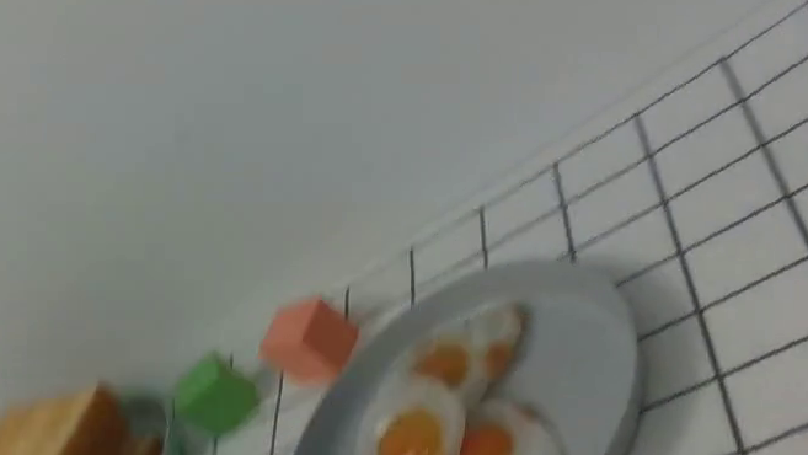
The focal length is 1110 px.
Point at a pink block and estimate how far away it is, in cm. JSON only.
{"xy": [309, 340], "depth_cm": 60.6}
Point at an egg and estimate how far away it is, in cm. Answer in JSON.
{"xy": [413, 423], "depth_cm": 50.3}
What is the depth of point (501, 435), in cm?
47.9
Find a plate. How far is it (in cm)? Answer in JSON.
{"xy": [572, 376], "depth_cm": 48.3}
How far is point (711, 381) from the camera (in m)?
0.43
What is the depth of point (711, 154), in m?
0.51
